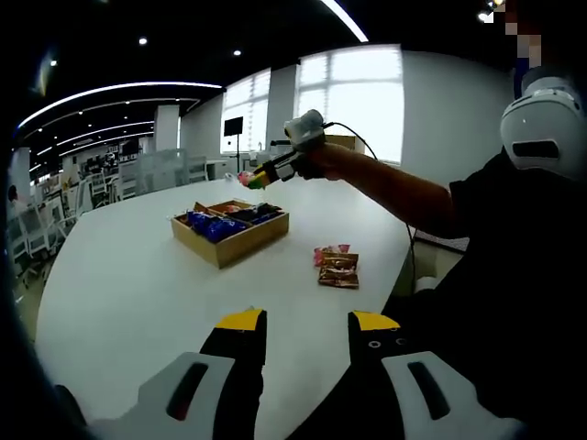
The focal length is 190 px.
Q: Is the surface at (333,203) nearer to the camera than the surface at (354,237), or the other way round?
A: the surface at (354,237)
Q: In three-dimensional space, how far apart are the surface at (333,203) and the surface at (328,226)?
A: 23.9cm
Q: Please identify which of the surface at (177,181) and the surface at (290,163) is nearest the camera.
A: the surface at (290,163)
